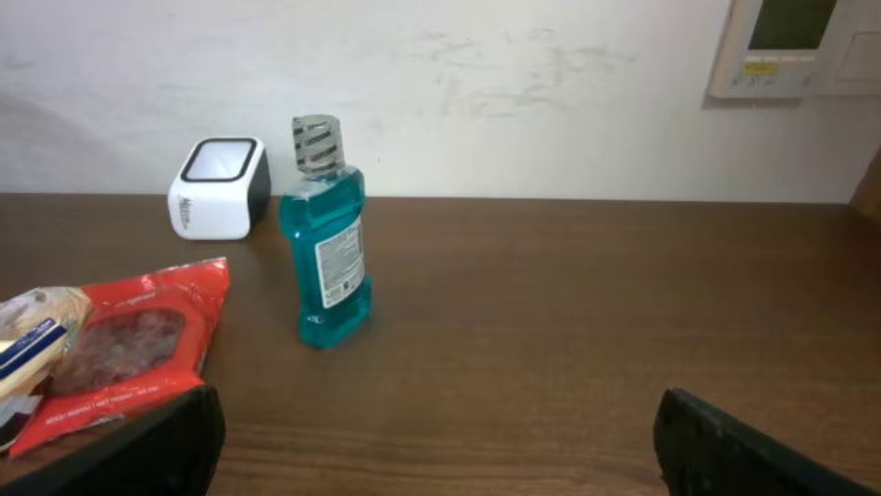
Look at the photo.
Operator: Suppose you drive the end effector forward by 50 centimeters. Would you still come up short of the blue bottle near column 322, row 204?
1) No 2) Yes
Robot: 1) No
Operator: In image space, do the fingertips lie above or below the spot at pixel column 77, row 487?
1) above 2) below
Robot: 1) above
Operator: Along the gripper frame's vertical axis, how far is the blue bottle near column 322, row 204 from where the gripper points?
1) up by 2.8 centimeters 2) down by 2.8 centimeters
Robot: 2) down by 2.8 centimeters
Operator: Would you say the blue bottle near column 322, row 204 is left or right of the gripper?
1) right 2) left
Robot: 2) left
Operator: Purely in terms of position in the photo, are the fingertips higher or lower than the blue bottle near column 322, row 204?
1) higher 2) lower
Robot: 2) lower
